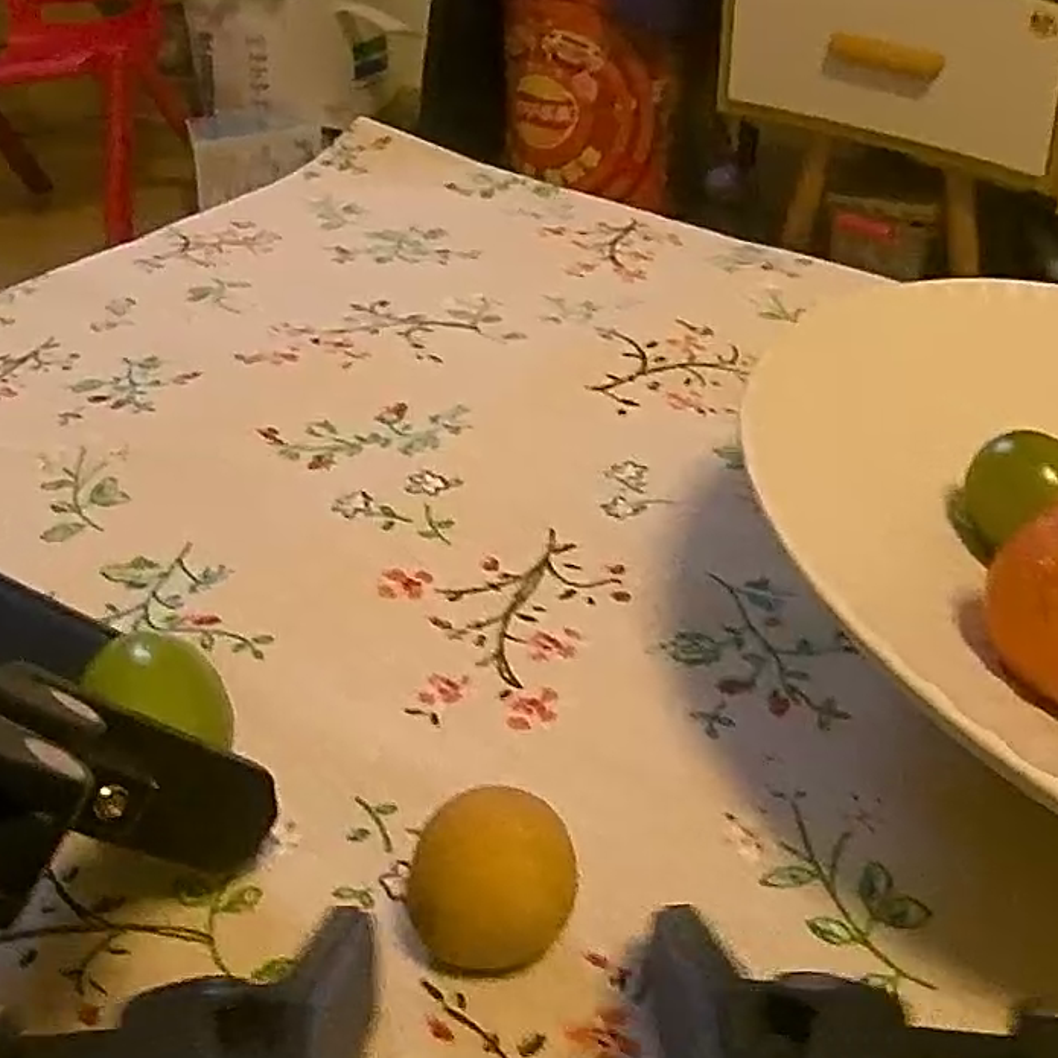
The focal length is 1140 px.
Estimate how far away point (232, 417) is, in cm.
28.6
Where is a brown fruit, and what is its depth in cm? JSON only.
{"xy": [492, 879], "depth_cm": 15.6}
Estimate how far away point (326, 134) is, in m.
1.364
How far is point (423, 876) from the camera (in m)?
0.160
